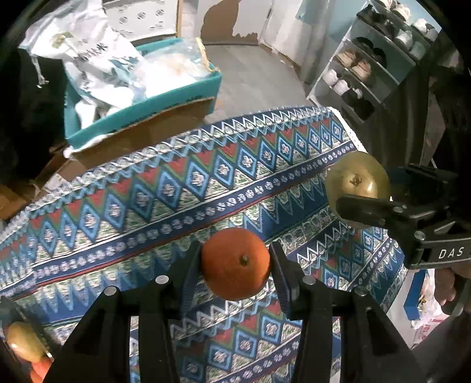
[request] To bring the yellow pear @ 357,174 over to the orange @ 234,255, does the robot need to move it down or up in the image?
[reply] down
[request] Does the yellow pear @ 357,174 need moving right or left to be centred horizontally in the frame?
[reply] left
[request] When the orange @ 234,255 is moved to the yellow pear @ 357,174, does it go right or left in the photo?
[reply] right
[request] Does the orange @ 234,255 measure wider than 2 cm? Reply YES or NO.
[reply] YES
